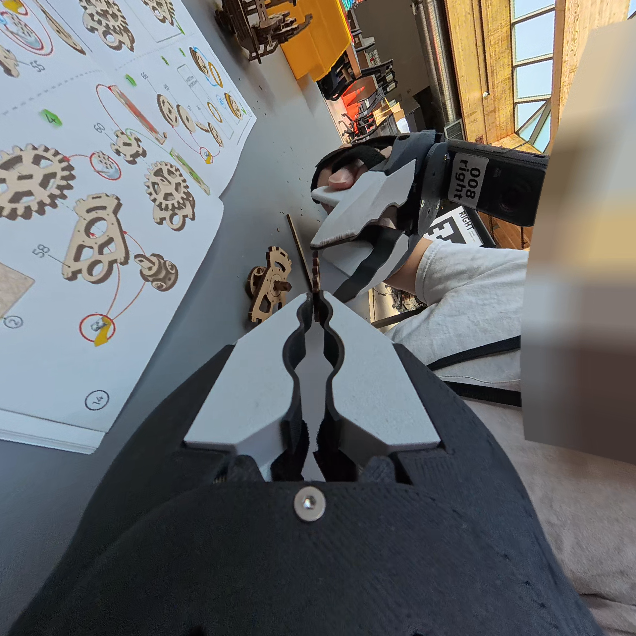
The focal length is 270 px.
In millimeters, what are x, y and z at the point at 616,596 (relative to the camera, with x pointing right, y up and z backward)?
(222, -207, -198)

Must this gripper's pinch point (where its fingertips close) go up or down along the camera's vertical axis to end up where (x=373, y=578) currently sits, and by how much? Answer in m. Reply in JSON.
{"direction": "down", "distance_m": 0.055}

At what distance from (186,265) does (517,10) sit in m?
8.03

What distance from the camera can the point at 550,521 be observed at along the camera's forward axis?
0.23 metres

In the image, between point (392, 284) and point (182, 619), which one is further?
point (392, 284)

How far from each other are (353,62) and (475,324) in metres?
1.62

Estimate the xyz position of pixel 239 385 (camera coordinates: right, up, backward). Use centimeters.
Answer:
(-2.3, -2.0, -8.0)

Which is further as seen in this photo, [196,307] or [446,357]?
[446,357]

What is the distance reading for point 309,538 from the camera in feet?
0.15

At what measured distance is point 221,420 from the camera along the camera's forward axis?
0.230ft

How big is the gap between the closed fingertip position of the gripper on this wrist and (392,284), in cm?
39.3

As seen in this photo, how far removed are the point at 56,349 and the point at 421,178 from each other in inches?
8.95

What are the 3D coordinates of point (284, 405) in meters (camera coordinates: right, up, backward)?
(-0.009, -0.024, -0.073)

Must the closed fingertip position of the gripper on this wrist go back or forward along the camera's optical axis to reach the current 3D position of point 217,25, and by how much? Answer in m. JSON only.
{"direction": "forward", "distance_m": 0.102}

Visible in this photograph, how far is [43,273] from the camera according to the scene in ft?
0.27

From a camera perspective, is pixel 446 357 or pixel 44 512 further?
pixel 446 357

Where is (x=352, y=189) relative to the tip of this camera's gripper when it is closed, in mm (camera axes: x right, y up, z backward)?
(22, 65, -12)

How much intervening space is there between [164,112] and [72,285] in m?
0.13

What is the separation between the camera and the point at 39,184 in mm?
84

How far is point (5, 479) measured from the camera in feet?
0.23

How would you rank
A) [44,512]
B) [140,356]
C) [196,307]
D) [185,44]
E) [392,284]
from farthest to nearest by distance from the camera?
[392,284]
[185,44]
[196,307]
[140,356]
[44,512]

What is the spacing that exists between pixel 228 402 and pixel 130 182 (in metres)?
0.10

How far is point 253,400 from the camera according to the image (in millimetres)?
75

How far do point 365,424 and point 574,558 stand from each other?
29.1 cm

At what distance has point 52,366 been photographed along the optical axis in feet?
0.26

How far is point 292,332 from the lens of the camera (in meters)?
0.10

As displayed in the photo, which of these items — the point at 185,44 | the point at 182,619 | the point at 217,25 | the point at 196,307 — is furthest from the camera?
the point at 217,25
